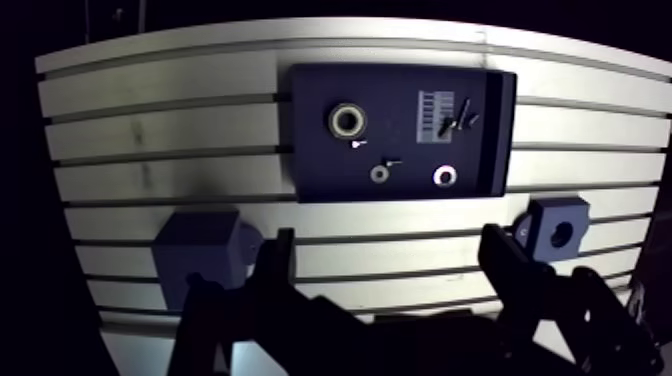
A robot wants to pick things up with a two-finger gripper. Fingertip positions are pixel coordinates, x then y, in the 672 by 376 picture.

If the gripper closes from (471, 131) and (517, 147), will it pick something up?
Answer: Yes

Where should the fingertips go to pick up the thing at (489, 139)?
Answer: [[465, 136], [524, 130]]

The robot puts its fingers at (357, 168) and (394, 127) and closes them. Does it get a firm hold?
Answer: No

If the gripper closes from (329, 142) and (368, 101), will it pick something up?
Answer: Yes

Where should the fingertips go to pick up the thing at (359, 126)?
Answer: [[329, 146], [367, 95]]

